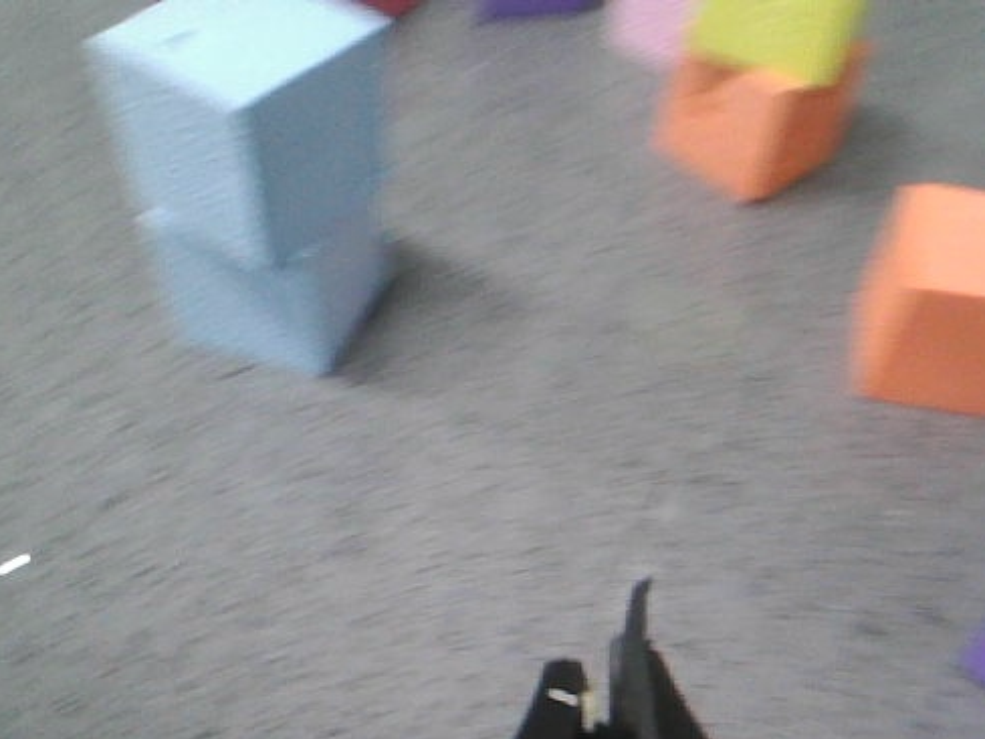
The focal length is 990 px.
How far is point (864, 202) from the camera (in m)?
0.48
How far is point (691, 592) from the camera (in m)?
0.33
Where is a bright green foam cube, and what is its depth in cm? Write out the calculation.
Position in the image: (802, 39)
Edges: (689, 43), (850, 43)
Apparent size = 850 − 689 = 161 px
Real size ≈ 6.7 cm
Distance = focal length × real size / apparent size = 990 × 6.7 / 161 = 41.2 cm
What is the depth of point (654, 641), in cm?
32.2
